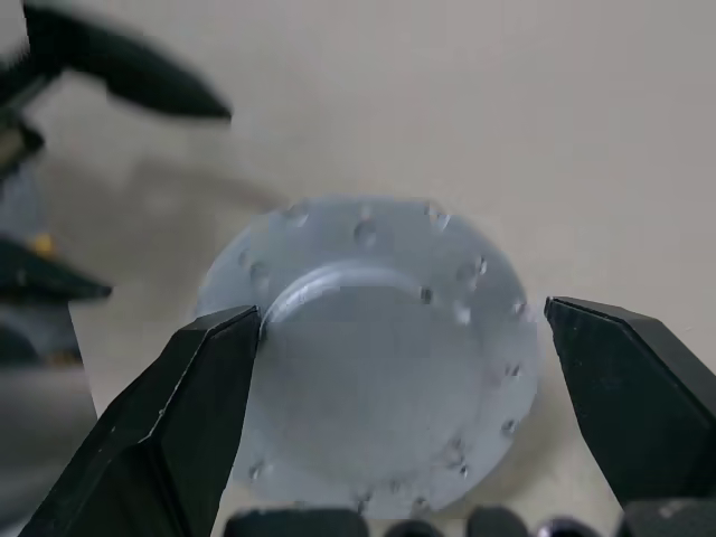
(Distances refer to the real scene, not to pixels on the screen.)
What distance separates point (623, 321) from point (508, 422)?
4.3 centimetres

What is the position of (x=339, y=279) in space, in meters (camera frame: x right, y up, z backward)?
(-0.003, -0.003, -0.099)

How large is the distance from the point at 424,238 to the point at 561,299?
33 millimetres

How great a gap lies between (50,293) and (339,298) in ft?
0.290

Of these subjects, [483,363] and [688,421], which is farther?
[483,363]

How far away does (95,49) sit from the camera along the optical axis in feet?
0.522

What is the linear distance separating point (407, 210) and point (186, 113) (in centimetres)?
11.4

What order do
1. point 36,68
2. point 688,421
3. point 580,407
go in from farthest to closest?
point 36,68, point 580,407, point 688,421

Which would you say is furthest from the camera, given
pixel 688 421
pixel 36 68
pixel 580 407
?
pixel 36 68

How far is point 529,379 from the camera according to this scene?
0.349ft

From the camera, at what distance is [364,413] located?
104 mm

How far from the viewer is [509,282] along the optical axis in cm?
10.2

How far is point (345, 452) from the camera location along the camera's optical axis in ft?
0.348

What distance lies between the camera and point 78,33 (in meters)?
0.158

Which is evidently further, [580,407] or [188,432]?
[580,407]

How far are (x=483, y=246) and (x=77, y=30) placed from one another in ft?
0.535

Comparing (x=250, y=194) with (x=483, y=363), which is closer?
(x=483, y=363)

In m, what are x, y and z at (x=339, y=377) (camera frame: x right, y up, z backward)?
(-0.003, -0.025, -0.102)

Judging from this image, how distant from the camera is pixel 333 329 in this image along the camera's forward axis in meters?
0.100

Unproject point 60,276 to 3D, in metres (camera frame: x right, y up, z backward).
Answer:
(-0.085, -0.003, -0.127)

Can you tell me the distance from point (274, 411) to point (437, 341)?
4.1 cm

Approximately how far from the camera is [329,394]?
0.337 ft

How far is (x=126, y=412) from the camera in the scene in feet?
0.198
